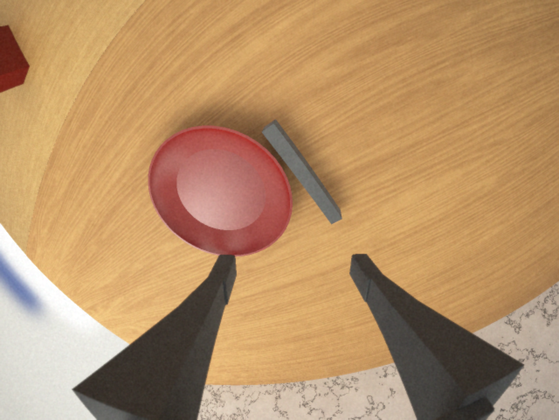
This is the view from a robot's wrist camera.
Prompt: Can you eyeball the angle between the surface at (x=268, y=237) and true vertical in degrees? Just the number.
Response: 54

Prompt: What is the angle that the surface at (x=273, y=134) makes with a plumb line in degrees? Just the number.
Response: 89

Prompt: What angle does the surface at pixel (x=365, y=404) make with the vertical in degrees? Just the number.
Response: 0

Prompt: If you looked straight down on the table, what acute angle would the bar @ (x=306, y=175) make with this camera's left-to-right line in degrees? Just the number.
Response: 54

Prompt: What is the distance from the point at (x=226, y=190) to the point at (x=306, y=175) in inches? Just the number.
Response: 4

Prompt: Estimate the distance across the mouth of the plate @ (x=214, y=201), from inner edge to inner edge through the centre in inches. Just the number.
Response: 6

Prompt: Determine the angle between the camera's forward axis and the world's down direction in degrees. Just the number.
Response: 35

